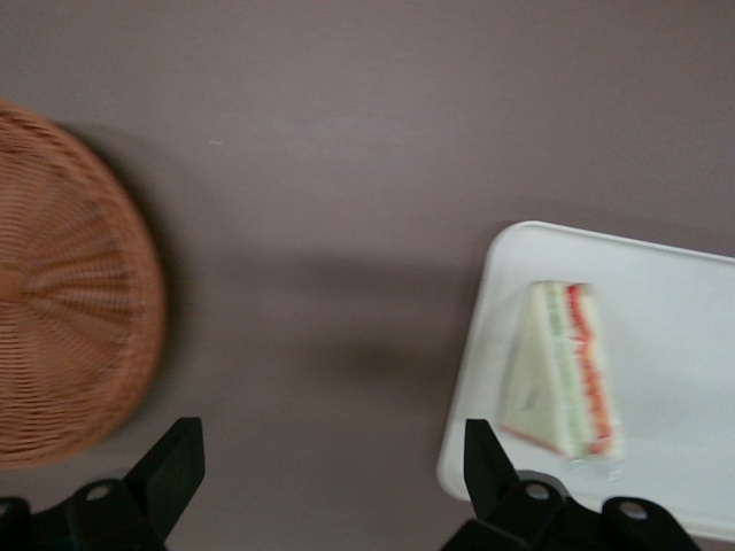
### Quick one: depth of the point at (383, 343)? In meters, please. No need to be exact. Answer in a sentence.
The point at (383, 343) has a depth from the camera of 0.40 meters.

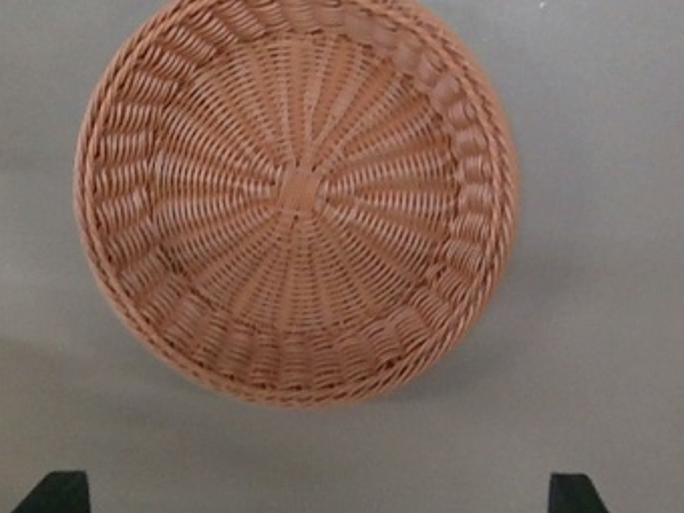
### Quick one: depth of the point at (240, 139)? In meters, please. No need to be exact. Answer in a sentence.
The point at (240, 139) has a depth from the camera of 0.55 meters.

